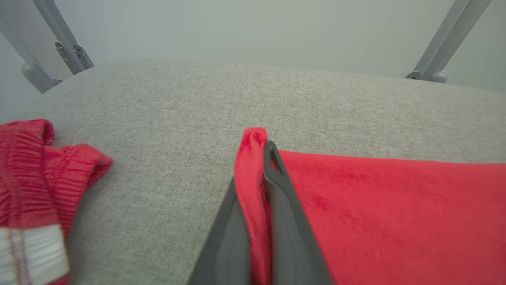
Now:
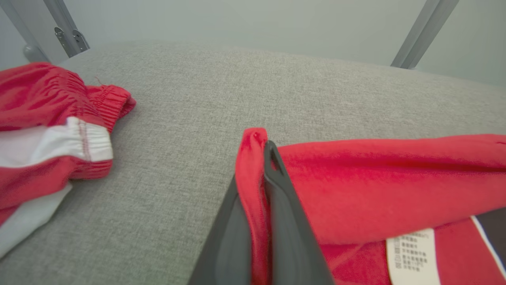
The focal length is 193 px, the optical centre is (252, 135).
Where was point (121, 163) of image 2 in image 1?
[85, 265]
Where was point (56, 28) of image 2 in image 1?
[57, 43]
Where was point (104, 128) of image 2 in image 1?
[55, 226]
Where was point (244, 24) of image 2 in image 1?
[251, 32]
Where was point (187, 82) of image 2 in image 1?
[180, 124]
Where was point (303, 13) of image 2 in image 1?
[315, 17]
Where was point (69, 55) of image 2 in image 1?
[72, 70]
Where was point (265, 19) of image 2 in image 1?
[273, 26]
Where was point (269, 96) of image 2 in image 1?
[284, 143]
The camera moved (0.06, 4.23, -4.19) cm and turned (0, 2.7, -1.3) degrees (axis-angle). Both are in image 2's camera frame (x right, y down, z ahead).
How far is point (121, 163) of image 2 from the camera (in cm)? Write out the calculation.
In image 1: (85, 265)
Lens distortion: too large to triangulate
Depth ≈ 12.6 cm
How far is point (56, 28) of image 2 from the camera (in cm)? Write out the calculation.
In image 1: (57, 43)
Lens distortion: too large to triangulate
Depth ≈ 58.2 cm
